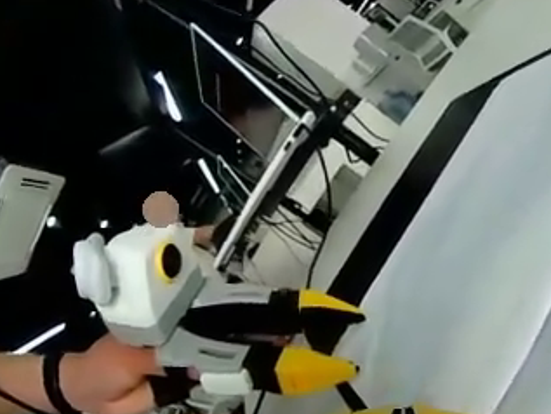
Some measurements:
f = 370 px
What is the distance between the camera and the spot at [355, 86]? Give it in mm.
4196 millimetres
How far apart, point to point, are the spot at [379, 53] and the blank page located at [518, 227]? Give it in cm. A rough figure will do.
383 centimetres
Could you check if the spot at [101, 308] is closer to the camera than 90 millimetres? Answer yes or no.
no
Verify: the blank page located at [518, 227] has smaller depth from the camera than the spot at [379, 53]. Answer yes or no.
yes
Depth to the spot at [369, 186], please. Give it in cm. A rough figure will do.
50 centimetres
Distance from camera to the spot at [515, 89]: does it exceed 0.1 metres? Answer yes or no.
yes
